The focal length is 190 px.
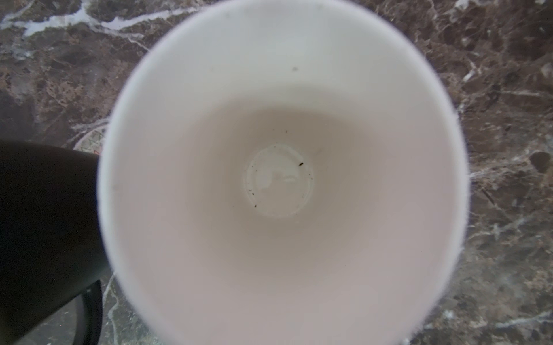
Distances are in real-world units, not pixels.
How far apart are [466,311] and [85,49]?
38.1 centimetres

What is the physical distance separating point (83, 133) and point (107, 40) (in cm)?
7.5

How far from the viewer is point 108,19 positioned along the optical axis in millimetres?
160

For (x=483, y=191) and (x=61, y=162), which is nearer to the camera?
(x=61, y=162)

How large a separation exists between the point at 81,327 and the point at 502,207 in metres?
0.32

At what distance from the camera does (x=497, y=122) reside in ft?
0.52

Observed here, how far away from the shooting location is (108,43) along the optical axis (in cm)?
16.0

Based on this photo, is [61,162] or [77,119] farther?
[77,119]

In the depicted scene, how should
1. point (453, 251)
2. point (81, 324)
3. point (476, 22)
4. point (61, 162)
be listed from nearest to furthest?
point (453, 251), point (61, 162), point (81, 324), point (476, 22)

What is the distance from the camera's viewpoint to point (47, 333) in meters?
0.17

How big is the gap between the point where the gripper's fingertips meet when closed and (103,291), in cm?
17.2

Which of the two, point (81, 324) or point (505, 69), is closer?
point (81, 324)

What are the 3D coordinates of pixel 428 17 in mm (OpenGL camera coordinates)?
(124, 116, -156)

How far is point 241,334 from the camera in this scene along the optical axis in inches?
1.99

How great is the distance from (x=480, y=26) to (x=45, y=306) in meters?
0.31

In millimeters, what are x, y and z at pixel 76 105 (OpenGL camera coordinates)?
(-166, 53, -163)

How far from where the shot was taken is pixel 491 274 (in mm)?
164

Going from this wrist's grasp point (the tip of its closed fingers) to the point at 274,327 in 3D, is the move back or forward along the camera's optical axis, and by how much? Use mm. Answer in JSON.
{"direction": "back", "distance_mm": 40}

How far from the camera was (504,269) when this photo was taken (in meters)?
0.16

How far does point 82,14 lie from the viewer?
0.16m

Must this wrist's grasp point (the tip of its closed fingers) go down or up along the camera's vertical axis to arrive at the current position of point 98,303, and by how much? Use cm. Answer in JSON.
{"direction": "down", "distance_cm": 2.7}

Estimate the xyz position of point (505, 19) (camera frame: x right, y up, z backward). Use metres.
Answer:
(0.185, 0.114, -0.156)

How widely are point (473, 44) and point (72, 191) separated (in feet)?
0.92

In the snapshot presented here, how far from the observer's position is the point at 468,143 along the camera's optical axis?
0.524 feet

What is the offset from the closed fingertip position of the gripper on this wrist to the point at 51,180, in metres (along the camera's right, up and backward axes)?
(-0.092, 0.047, 0.013)

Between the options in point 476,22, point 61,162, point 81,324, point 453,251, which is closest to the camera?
point 453,251

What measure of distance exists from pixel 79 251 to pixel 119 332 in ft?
0.46
